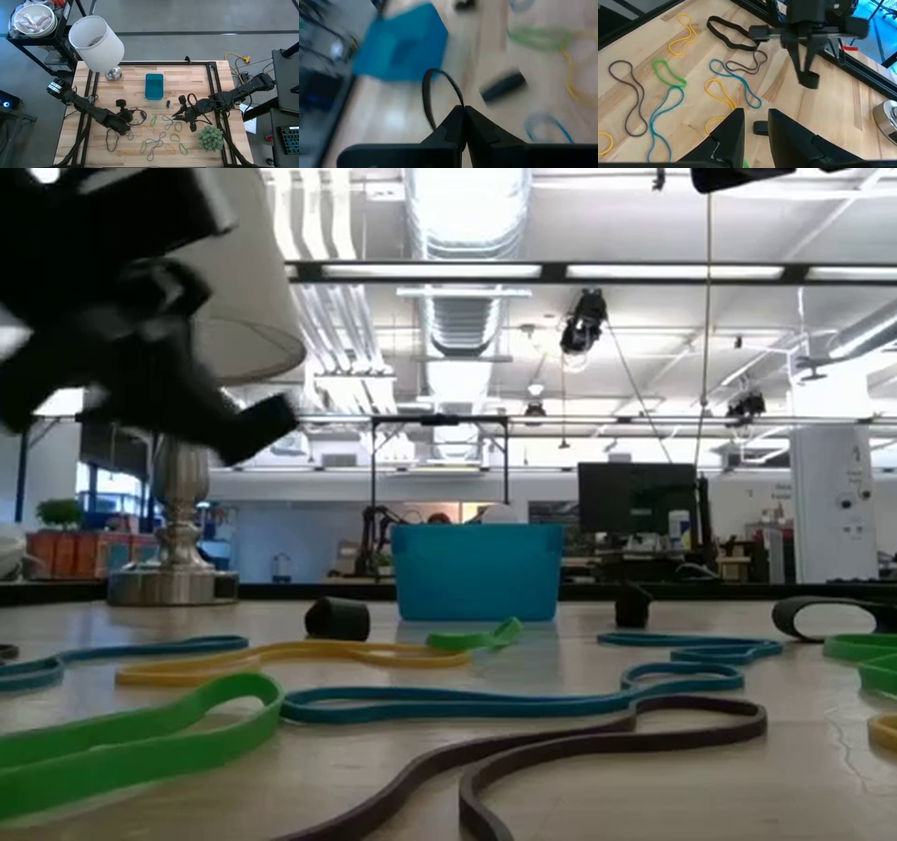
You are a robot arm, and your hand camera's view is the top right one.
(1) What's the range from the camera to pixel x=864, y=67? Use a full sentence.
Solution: From where the picture was taken, pixel x=864, y=67 is about 67.3 cm away.
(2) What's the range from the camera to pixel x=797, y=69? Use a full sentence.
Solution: From where the picture was taken, pixel x=797, y=69 is about 35.4 cm away.
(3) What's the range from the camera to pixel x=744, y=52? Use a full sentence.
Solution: From where the picture was taken, pixel x=744, y=52 is about 50.5 cm away.
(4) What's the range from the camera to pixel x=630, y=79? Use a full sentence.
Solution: From where the picture was taken, pixel x=630, y=79 is about 33.7 cm away.
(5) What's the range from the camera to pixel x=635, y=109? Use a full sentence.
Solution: From where the picture was taken, pixel x=635, y=109 is about 31.1 cm away.
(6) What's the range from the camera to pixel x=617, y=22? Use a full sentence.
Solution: From where the picture was taken, pixel x=617, y=22 is about 39.5 cm away.
